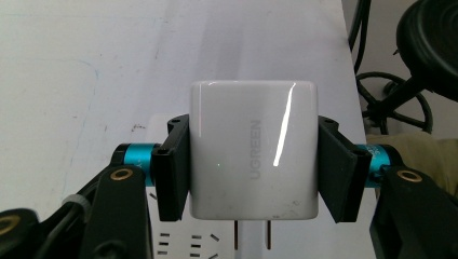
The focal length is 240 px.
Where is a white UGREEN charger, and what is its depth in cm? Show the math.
Pixel: (253, 117)
Edge pixels: (253, 81), (253, 219)
Size in the image = 219 - 81 = 138 px
Actual size ~ 4.6 cm
Distance = focal length * actual size / size in the image = 240 * 4.6 / 138 = 8.0 cm
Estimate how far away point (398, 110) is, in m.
1.025
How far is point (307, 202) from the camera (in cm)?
7.9
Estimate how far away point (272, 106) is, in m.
0.076
